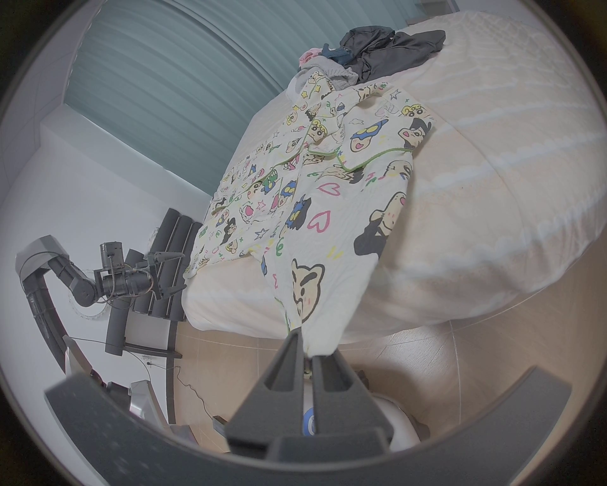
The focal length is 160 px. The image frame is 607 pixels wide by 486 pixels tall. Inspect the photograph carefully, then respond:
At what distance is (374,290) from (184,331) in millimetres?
1936

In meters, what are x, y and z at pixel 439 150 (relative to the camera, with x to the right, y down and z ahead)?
(0.147, -0.099, 0.129)

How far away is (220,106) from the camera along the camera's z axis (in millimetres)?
1188

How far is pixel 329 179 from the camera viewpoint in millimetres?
152

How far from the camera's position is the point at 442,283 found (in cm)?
11.0

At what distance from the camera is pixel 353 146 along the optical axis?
17.5 centimetres

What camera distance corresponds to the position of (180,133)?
1.298 meters

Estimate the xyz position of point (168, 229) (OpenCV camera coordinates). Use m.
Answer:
(-1.492, -0.152, 1.499)

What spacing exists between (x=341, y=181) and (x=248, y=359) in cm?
92.9

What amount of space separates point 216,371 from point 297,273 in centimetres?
122.1

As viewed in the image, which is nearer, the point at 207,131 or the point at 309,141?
the point at 309,141

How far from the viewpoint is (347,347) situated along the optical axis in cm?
50.5

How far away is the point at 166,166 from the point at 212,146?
2.266 feet

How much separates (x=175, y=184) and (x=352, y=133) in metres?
2.295

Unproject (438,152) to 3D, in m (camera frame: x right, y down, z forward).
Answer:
(0.144, -0.096, 0.129)

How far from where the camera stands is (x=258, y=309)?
0.704ft

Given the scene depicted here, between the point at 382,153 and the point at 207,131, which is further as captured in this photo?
the point at 207,131

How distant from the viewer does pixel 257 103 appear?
1221 millimetres

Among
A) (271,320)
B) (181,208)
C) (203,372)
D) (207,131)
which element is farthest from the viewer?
(181,208)

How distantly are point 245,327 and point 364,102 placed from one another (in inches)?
17.68

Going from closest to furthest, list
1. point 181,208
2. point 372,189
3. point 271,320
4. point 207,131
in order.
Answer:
1. point 372,189
2. point 271,320
3. point 207,131
4. point 181,208

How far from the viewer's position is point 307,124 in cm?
32.9

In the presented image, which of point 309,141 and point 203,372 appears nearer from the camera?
point 309,141
